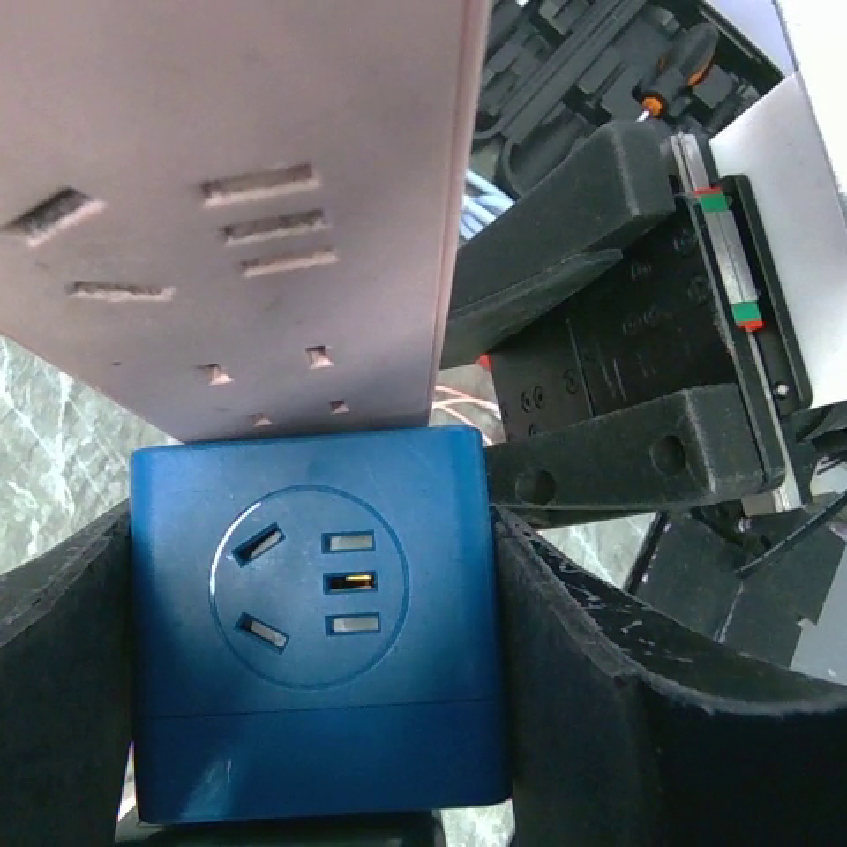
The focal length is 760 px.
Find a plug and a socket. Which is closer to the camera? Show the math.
Plug: pixel (316, 689), depth: about 11.5 cm
Socket: pixel (52, 157), depth: about 5.6 cm
Depths: 5.6 < 11.5
Closer: socket
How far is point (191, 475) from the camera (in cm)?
12.3
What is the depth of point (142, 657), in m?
0.118
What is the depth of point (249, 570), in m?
0.119
